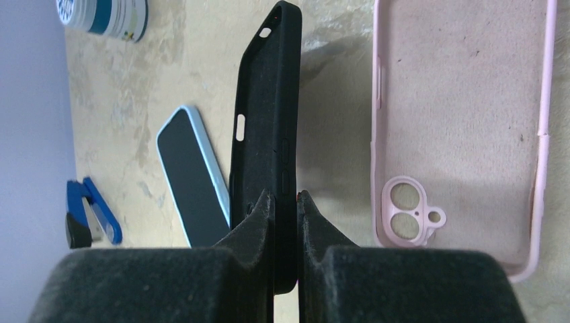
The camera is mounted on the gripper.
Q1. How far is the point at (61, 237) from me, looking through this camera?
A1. Maybe 56.8 centimetres.

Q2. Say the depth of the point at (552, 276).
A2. It's about 12.9 centimetres away.

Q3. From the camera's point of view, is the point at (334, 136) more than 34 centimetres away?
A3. No.

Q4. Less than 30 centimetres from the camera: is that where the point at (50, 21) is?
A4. No.

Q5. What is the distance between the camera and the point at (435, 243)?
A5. 15.6 centimetres or so.

